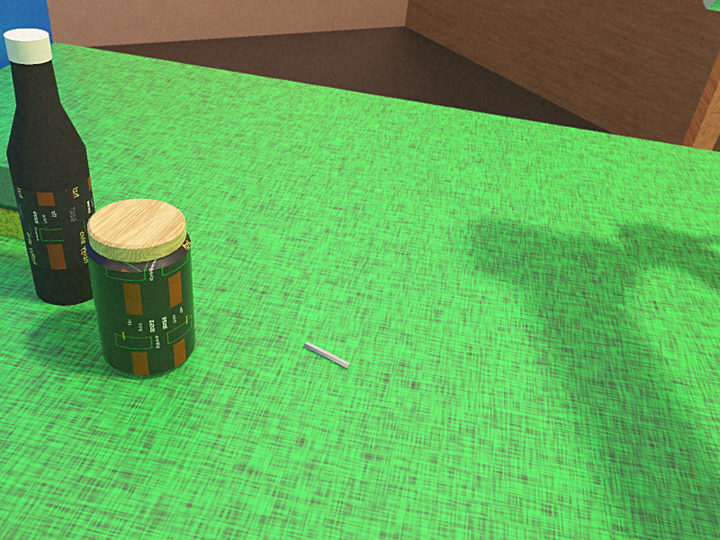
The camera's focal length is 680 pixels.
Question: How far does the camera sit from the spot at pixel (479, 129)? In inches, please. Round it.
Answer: About 41 inches

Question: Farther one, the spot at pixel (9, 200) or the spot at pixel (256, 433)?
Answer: The spot at pixel (9, 200)

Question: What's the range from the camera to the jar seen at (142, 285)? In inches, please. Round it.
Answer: About 19 inches

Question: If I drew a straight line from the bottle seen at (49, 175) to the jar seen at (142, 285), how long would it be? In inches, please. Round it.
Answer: About 5 inches

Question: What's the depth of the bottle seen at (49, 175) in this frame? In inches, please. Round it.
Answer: About 21 inches

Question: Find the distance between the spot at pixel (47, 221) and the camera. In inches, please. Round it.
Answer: About 22 inches

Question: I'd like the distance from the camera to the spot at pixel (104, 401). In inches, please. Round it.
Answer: About 20 inches

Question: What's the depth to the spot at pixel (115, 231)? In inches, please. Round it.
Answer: About 19 inches

